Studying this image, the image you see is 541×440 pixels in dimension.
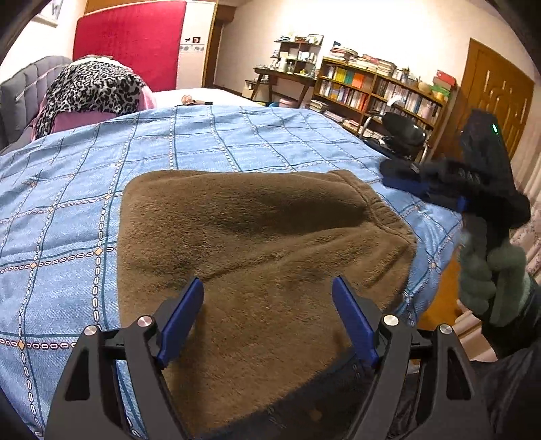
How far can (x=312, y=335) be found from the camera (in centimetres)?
12.2

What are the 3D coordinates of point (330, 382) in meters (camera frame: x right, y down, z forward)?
(0.064, 0.163, 0.160)

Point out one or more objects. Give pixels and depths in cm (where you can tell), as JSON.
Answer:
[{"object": "bookshelf", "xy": [379, 91], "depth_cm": 168.0}, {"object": "wooden door", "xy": [497, 98]}, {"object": "desk chair", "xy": [402, 135], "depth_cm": 137.2}, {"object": "blue checked bedspread", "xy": [203, 142], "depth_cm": 50.0}]

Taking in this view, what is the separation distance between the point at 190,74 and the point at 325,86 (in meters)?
2.304

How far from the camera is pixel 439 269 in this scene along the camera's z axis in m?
0.303

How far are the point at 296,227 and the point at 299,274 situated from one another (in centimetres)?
5.4

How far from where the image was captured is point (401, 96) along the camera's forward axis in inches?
58.95

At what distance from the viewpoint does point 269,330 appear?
12.2 cm

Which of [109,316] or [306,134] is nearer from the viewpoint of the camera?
[109,316]

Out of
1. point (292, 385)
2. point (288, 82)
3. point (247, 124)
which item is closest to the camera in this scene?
point (292, 385)

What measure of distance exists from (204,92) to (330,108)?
62.00 inches

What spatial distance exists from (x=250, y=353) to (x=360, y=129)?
2455mm

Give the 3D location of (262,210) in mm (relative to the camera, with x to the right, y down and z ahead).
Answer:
(-6, -12, 189)

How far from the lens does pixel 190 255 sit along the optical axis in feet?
0.485

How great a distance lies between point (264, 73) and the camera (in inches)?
106.69

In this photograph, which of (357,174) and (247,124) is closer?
(357,174)

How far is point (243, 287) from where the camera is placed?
14.2cm

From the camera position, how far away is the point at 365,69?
162.9 cm
